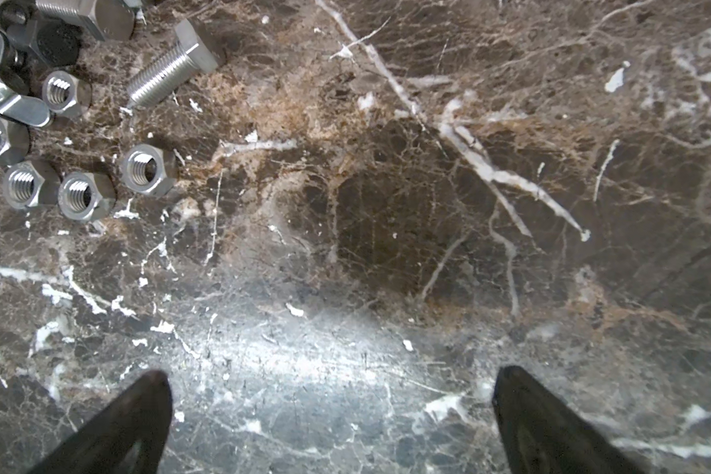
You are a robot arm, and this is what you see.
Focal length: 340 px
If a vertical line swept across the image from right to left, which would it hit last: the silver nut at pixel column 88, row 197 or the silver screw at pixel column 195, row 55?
the silver nut
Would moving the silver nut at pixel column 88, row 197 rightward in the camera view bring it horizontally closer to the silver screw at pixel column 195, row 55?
yes
